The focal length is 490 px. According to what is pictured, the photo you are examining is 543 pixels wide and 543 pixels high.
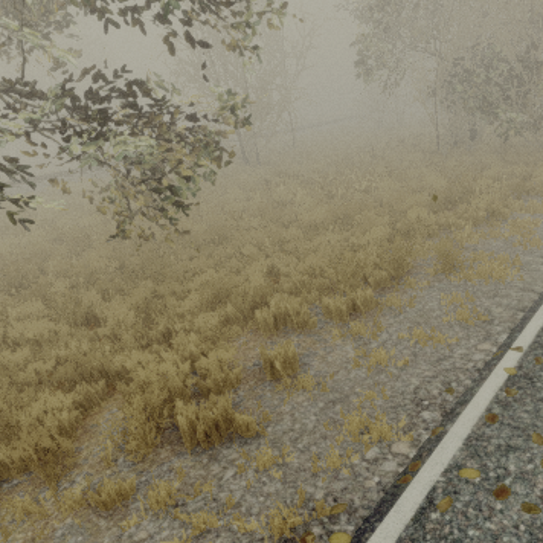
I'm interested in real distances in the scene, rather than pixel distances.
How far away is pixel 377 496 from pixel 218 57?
2315cm

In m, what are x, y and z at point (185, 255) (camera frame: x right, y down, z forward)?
(-1.77, -0.32, 10.75)

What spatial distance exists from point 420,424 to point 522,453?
972mm

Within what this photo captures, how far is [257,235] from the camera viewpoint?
11416mm

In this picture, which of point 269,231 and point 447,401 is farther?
point 269,231

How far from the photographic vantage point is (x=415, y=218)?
977 cm

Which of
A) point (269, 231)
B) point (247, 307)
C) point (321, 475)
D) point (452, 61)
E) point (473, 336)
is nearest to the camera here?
point (321, 475)

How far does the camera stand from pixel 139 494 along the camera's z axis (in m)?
4.23

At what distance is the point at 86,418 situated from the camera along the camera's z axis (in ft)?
18.9

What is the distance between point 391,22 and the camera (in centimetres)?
2224

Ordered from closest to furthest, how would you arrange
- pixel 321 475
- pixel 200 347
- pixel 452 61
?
pixel 321 475 → pixel 200 347 → pixel 452 61

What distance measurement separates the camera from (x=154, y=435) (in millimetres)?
4642

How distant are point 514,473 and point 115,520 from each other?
3142 mm

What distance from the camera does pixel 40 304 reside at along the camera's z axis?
844 centimetres

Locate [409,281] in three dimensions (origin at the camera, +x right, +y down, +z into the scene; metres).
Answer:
(2.21, 0.16, 7.51)

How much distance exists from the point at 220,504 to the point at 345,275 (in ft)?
14.0

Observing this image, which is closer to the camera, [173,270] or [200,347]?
[200,347]

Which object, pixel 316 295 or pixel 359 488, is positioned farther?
pixel 316 295

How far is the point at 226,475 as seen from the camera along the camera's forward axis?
4.25m

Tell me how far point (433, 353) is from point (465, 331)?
0.67 meters

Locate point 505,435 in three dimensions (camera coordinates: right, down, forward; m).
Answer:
(1.94, 1.36, 3.77)

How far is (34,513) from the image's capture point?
426 centimetres
